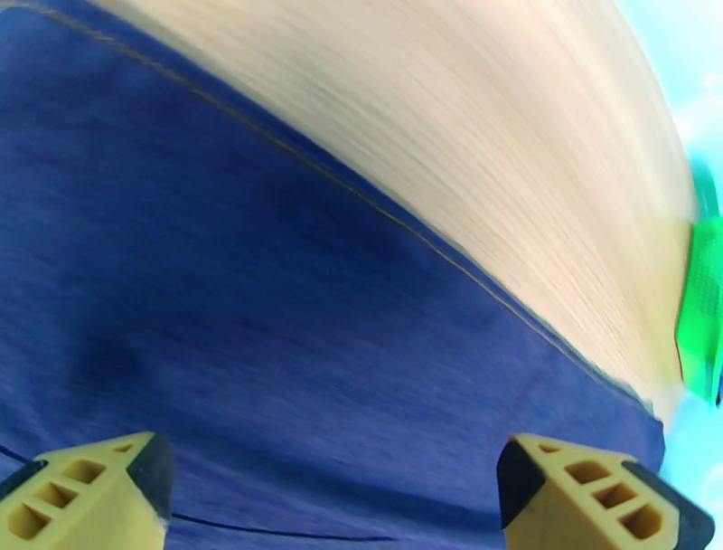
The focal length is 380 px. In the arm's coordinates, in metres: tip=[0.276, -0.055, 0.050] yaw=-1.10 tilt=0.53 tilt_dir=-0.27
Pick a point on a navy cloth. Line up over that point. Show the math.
Navy cloth: pixel (211, 287)
Going straight down, the gripper lands at: (300, 403)
Gap right in the picture ≈ -0.028 m
Gap up in the picture ≈ 0.044 m
Picture right, in the arm's axes = (cos(yaw), sin(yaw)) = (cos(-1.10), sin(-1.10)) = (0.454, -0.891)
Picture up, in the arm's axes = (-sin(yaw), cos(yaw)) = (0.891, 0.454)
Move = gap right * picture right + gap up * picture up = -0.028 * (0.454, -0.891) + 0.044 * (0.891, 0.454) = (0.026, 0.045) m
Goal = tip + move = (0.276, -0.055) + (0.026, 0.045) = (0.302, -0.010) m
Length of the move = sqrt(0.026^2 + 0.045^2) = 0.052 m
Already lined up (within 0.02 m)? 0.052 >= 0.02, so no
